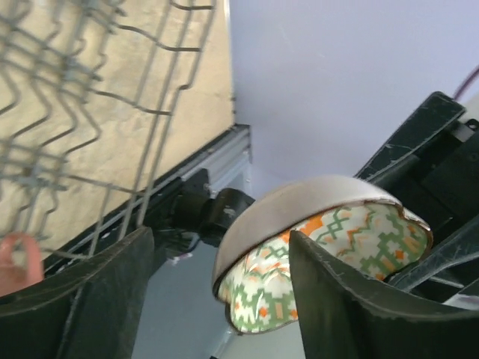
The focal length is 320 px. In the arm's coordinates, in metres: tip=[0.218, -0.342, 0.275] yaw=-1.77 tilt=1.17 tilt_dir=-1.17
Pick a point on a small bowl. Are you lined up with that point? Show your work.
Small bowl: pixel (334, 207)
Going straight down, the gripper lands at: (220, 234)
Error right in the picture ~ 0.014 m
Error up in the picture ~ 0.017 m
Picture right, in the arm's axes = (cos(yaw), sin(yaw)) = (cos(-1.77), sin(-1.77)) = (-0.198, -0.980)
Picture up, in the arm's axes = (-sin(yaw), cos(yaw)) = (0.980, -0.198)
Move = error right * picture right + error up * picture up = 0.014 * (-0.198, -0.980) + 0.017 * (0.980, -0.198) = (0.014, -0.017) m
Goal = tip + move = (0.218, -0.342) + (0.014, -0.017) = (0.232, -0.359) m
Length of the move = sqrt(0.014**2 + (-0.017)**2) = 0.022 m
Lined up (within 0.02 m)? 0.022 >= 0.02, so no
